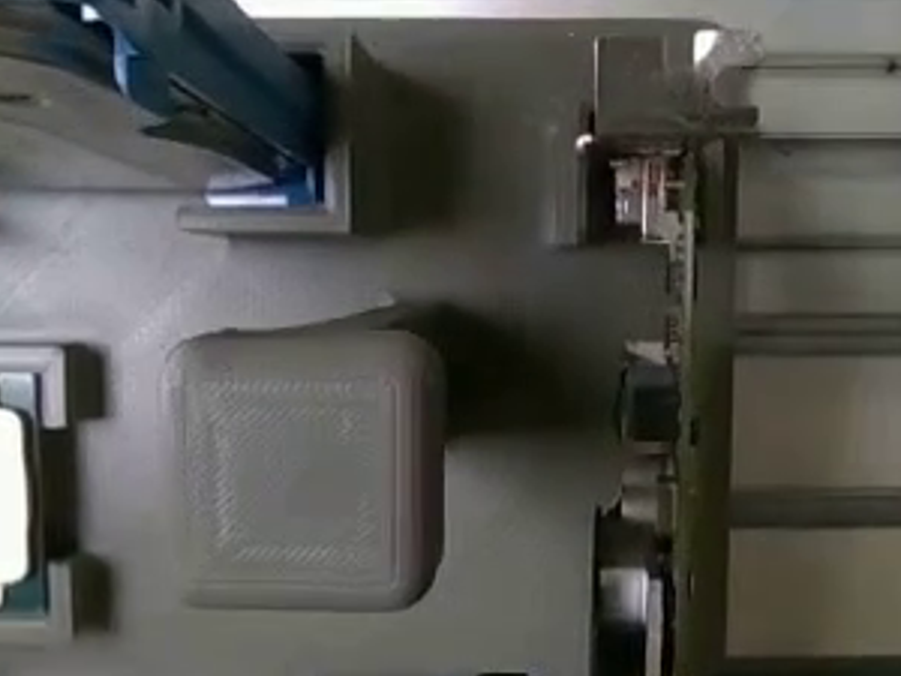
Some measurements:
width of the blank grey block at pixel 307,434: 2.8 cm
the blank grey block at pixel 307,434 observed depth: 12.1 cm
